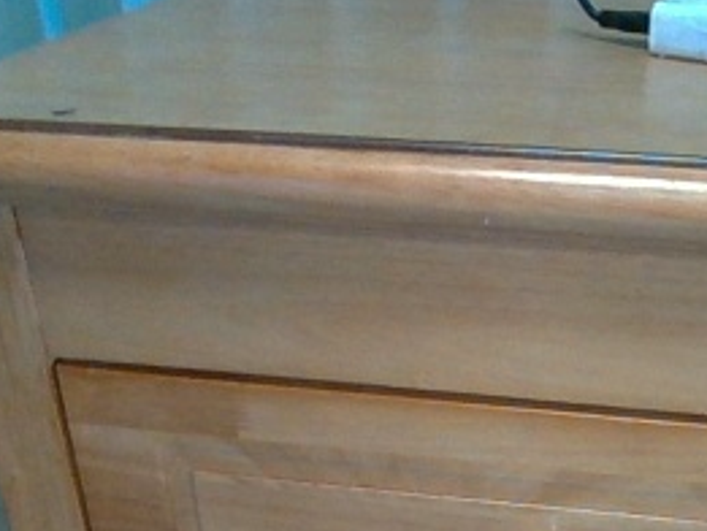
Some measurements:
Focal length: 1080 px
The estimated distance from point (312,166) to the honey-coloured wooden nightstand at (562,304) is 0.092 meters.
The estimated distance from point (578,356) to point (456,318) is 0.044 meters.
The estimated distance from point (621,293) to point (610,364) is 0.027 meters.
